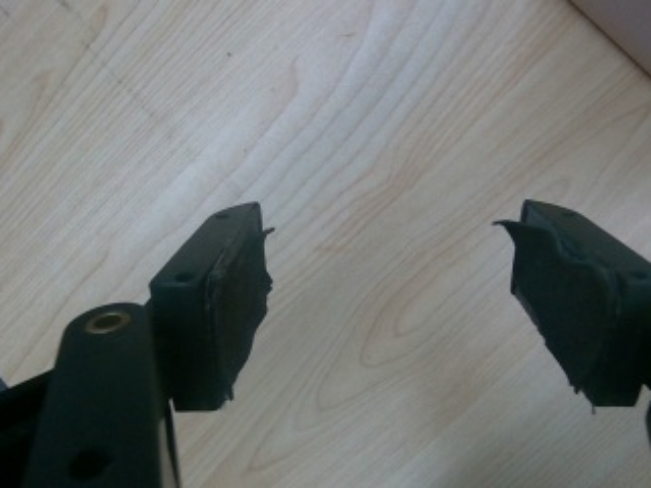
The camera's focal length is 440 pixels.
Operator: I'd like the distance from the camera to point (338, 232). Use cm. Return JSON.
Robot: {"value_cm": 20.8}
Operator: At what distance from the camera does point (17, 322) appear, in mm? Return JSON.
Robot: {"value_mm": 241}
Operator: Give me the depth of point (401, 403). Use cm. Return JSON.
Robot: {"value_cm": 20.0}
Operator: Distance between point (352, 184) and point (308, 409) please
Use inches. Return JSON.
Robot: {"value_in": 4.3}
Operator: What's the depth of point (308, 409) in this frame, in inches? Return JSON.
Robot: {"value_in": 8.3}
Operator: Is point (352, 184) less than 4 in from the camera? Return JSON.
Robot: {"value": false}
